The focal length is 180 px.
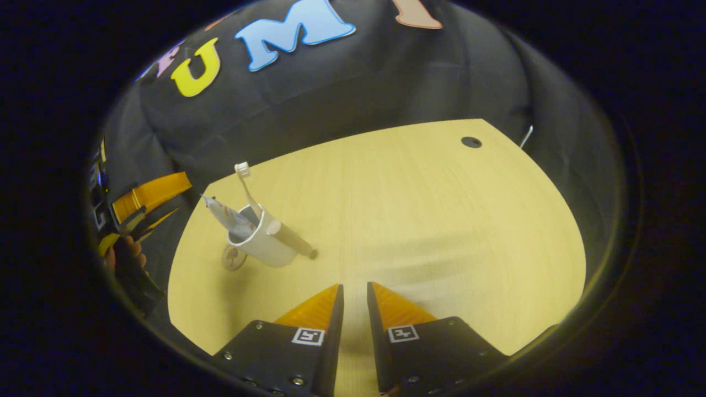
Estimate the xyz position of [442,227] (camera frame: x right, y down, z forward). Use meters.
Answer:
(0.140, 0.021, 0.245)

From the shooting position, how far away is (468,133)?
365mm

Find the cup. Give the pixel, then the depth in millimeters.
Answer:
[265,242], 228 millimeters

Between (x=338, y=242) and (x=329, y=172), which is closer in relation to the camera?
(x=338, y=242)

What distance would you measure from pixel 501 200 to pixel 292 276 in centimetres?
38.2

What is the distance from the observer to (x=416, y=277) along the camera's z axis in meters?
0.21

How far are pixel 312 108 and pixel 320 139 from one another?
13.0cm

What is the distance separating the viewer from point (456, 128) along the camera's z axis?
392 millimetres

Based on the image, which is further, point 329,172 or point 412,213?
point 329,172

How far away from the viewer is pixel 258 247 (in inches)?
8.84

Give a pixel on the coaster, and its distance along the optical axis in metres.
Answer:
(234, 257), 0.327 metres

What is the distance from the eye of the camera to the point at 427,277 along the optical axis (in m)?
0.21

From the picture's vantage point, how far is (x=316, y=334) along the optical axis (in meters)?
0.07

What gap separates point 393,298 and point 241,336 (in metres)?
0.10

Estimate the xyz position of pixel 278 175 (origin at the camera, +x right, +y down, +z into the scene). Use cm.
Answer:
(-19.6, -13.1, 47.9)

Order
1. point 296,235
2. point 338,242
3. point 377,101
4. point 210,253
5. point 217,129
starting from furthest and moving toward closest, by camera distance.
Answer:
point 217,129
point 377,101
point 210,253
point 338,242
point 296,235

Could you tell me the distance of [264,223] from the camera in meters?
0.22

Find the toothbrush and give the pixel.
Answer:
[246,187]

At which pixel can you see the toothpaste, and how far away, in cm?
(225, 216), 20.5 cm

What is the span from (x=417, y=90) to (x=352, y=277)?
58.4 centimetres

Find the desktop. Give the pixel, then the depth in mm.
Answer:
(419, 220), 266 mm

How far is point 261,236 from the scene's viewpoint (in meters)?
0.22
